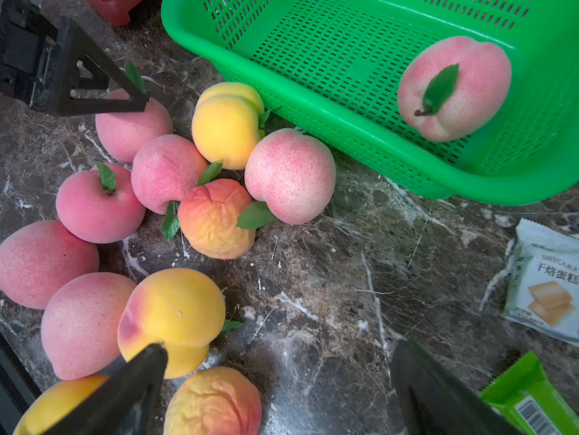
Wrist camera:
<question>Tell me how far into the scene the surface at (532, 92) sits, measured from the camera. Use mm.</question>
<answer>I'd say 237 mm.</answer>
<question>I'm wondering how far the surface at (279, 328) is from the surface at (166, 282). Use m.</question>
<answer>That's roughly 0.112 m.</answer>
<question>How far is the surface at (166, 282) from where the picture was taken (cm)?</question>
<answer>The camera is 19.1 cm from the surface at (166, 282).</answer>
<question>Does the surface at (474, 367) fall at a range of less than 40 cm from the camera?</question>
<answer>Yes</answer>
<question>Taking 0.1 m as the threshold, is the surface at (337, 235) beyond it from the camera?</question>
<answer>Yes</answer>
